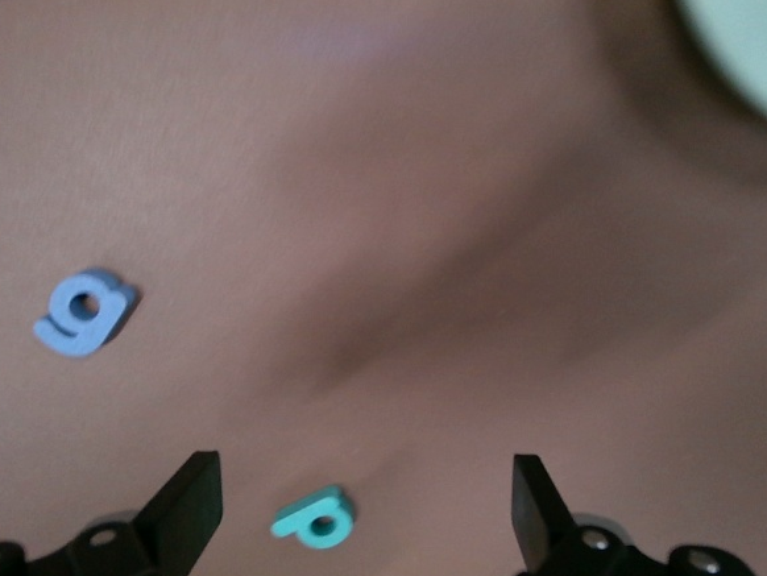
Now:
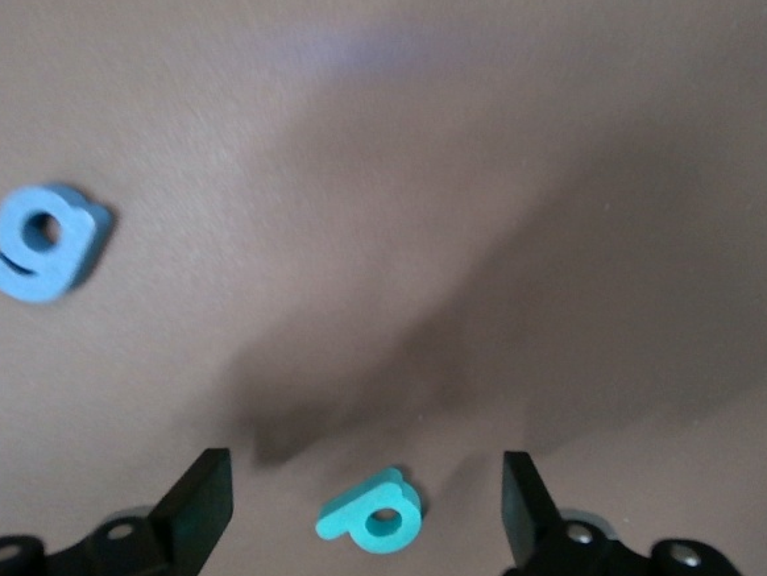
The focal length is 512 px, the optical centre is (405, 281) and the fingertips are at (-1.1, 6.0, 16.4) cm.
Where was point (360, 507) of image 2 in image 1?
[306, 514]
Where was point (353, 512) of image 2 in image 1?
[300, 518]
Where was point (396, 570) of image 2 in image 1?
[331, 562]
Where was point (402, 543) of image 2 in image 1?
[336, 541]
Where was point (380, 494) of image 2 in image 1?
[321, 506]
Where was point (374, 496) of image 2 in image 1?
[317, 507]
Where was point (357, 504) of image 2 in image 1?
[304, 512]
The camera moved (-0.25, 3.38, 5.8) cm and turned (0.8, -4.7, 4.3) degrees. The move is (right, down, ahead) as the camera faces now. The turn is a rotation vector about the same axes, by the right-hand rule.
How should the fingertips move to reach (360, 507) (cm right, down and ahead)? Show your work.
In image 1: (306, 514)
Lens distortion: small
Corrected for the turn = (306, 514) rotated by (-0.8, 4.7, -4.3) degrees = (366, 525)
Disparity in y = 525 - 507 = 18 px
Pixels from centre = 525 - 281 = 244 px
Depth = (focal length * move down - pixels from centre * move ahead) / disparity = (512 * 3.38 - 244 * 5.8) / 18 = (1730.56 - 1415.2) / 18 = 315.36 / 18 = 17.5 cm
Right of the camera = (x - centre x) * depth / focal length = (360 - 405) * 17.5 / 512 = -1.5 cm
Down from the camera = (y - centre y) * depth / focal length = (507 - 281) * 17.5 / 512 = 7.7 cm
Offset = (right, down, depth) - fingertips = (-1.5, 7.7, 17.5) - (-1.1, 6.0, 16.4) = (-0.4, 1.7, 1.1) cm
Would the fingertips close on that exact spot? maybe
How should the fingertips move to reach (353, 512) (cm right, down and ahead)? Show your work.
In image 1: (300, 518)
Lens distortion: small, but there's too little parallax to triangulate reliably
Estimated depth ~ 16.3 cm
Right of the camera = (x - centre x) * depth / focal length = (353 - 405) * 16.3 / 512 = -1.7 cm
Down from the camera = (y - centre y) * depth / focal length = (512 - 281) * 16.3 / 512 = 7.4 cm
Offset = (right, down, depth) - fingertips = (-1.7, 7.4, 16.3) - (-1.1, 6.0, 16.4) = (-0.6, 1.4, -0.1) cm
Would the fingertips close on that exact spot? maybe
